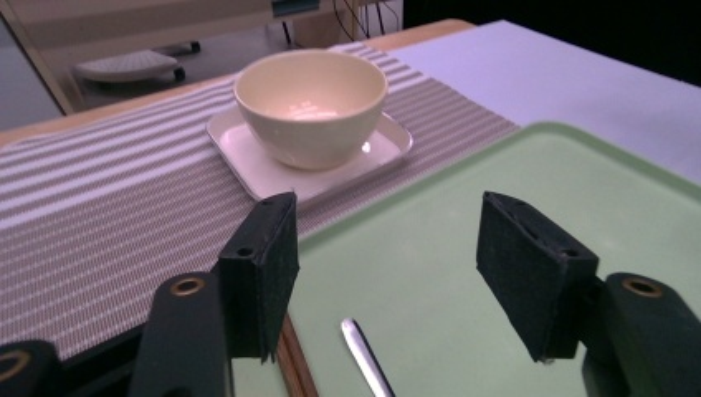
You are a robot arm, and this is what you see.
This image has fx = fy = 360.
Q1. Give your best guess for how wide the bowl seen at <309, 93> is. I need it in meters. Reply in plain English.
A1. The bowl seen at <309, 93> measures 0.101m across.

